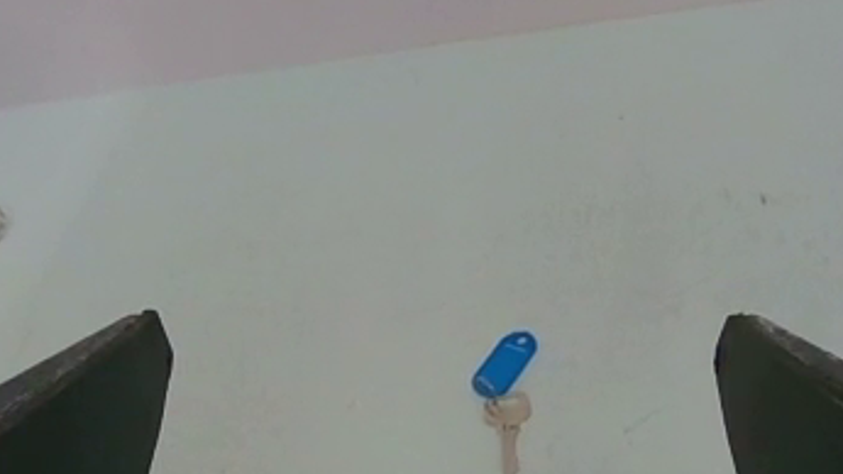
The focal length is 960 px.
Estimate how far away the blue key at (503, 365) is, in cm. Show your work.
Real size ≈ 4.6 cm
Endpoints: (481, 396), (528, 333)
Size in pixels = √((528 - 481)² + (396 - 333)²) = 79 px
Depth = focal length × real size / size in pixels = 960 × 4.6 / 79 = 55.9 cm
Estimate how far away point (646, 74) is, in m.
0.706
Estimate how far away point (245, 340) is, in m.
0.595
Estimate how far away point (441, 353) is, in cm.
55.1
